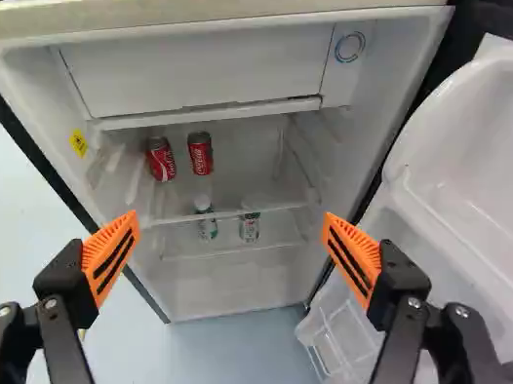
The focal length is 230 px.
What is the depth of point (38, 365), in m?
0.607
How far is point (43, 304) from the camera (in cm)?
10.0
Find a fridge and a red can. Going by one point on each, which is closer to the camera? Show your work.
Fridge: pixel (304, 65), depth ≈ 31.5 cm
Red can: pixel (159, 154), depth ≈ 53.8 cm
Compare the depths: 31.5 < 53.8
Answer: fridge
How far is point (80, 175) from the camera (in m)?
0.305
